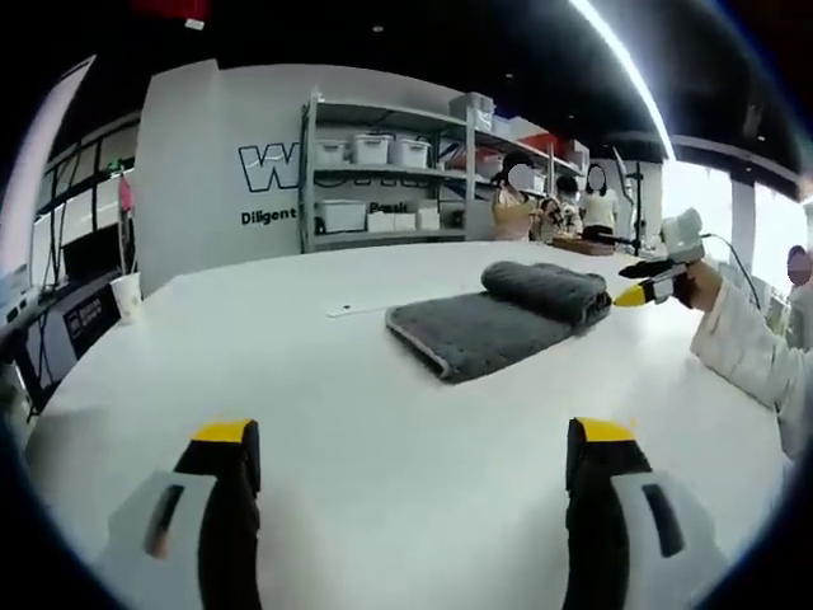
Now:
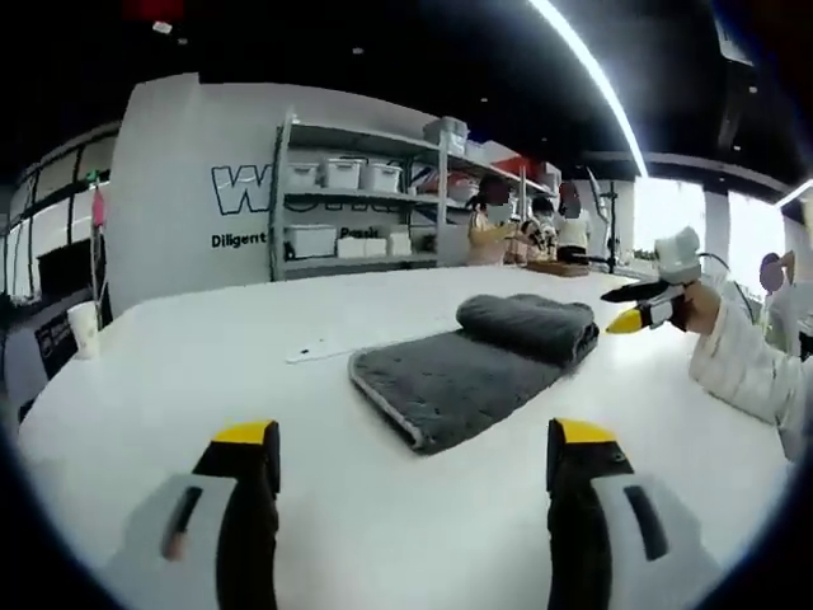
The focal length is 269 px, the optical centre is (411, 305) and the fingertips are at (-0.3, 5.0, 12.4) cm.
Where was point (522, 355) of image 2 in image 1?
[538, 314]
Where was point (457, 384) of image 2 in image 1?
[480, 333]
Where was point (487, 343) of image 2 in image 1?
[507, 303]
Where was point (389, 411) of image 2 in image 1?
[420, 347]
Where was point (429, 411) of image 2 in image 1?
[455, 350]
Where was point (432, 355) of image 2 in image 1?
[458, 310]
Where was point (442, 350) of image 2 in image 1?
[468, 307]
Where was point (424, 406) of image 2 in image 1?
[451, 346]
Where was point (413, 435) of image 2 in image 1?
[441, 365]
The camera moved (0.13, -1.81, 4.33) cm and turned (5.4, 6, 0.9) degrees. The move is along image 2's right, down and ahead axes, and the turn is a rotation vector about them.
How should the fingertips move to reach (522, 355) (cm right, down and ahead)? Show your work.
Same point in image 1: (538, 314)
Lens distortion: too large to triangulate
Depth ≈ 28.5 cm
Right of the camera ≈ 12.8 cm
Down from the camera ≈ 5.7 cm
From the fingertips = (right, down, depth) − fingertips = (12.8, 5.7, 28.5) − (-0.3, 5.0, 12.4) = (13.1, 0.7, 16.1) cm
Between the fingers? no
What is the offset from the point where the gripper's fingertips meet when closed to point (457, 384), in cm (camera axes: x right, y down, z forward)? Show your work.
Same point in image 1: (480, 333)
Lens distortion: too large to triangulate
Depth ≈ 23.0 cm
Right of the camera ≈ 4.2 cm
Down from the camera ≈ 7.1 cm
From the fingertips = (right, down, depth) − fingertips = (4.2, 7.1, 23.0) − (-0.3, 5.0, 12.4) = (4.5, 2.1, 10.6) cm
Between the fingers? no
